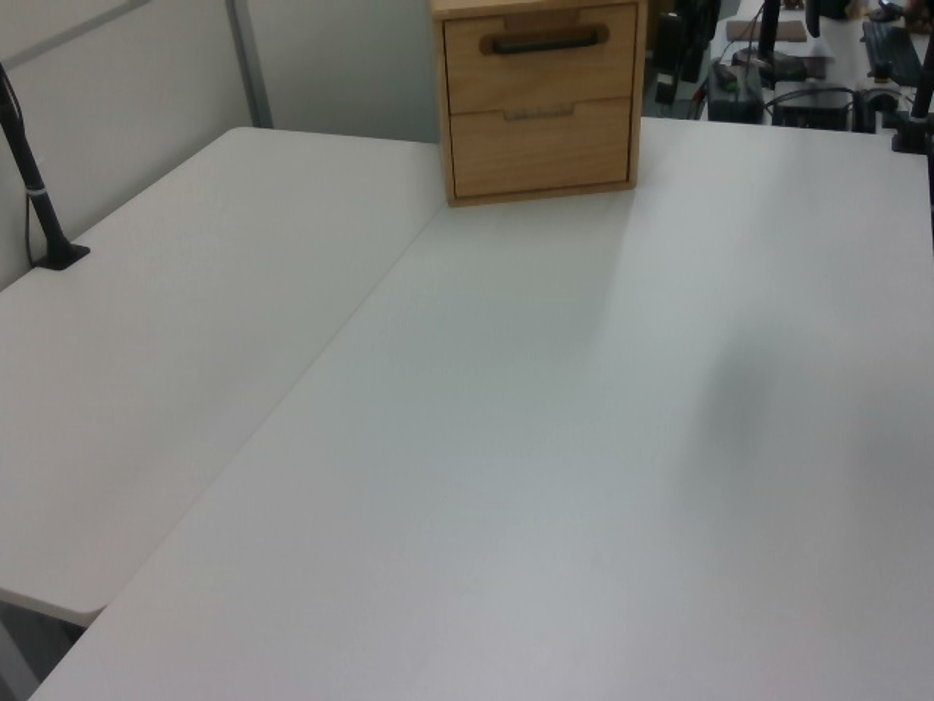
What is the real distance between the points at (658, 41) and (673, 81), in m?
0.056
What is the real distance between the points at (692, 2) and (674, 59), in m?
0.063
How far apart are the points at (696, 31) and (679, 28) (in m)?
0.046
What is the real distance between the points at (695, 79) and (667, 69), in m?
0.119
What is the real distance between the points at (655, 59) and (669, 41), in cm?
2.4
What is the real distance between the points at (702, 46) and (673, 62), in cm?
10.9
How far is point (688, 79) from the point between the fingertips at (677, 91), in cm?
4.0
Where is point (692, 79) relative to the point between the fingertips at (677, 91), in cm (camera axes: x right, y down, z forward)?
2.4, -2.1, 2.4
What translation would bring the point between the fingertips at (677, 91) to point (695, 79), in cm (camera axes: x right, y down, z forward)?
2.7, -2.1, 2.2
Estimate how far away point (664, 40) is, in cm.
96.4
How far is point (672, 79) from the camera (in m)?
1.001
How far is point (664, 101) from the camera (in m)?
1.025
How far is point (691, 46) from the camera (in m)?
0.986
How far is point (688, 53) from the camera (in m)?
0.992
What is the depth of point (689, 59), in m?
1.072
